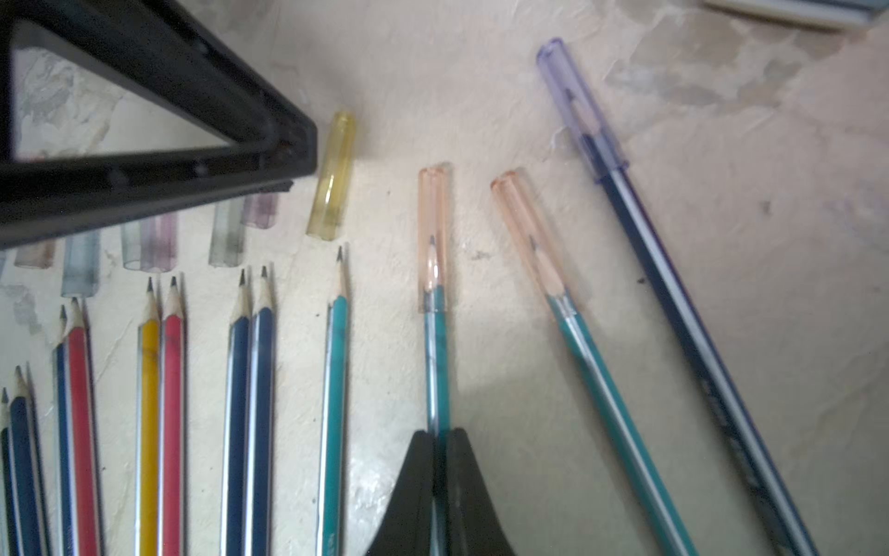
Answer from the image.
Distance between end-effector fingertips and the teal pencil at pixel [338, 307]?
About 0.057 m
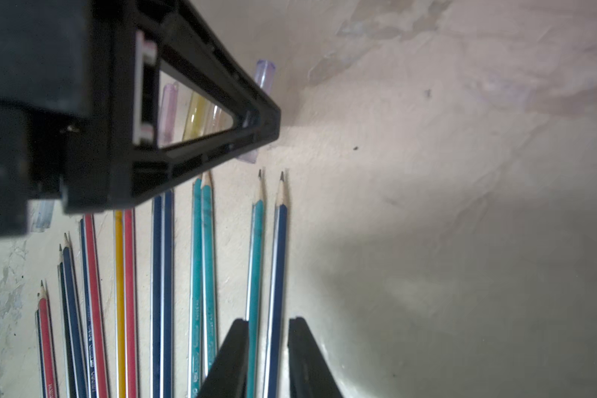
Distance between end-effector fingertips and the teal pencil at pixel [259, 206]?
About 0.071 m
